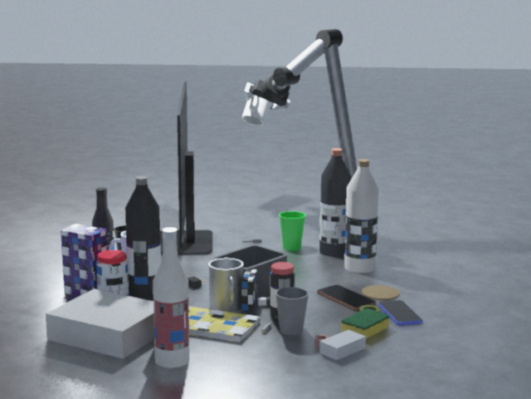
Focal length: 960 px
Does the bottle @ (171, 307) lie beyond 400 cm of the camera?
nope
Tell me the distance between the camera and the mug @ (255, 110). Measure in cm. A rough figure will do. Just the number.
309
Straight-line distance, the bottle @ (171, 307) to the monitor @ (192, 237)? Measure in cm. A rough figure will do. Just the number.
85
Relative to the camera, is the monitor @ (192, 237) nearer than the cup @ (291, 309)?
nope
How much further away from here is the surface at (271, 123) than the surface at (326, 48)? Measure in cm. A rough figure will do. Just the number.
194
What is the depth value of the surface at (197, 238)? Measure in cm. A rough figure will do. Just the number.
292
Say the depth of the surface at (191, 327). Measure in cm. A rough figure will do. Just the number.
225
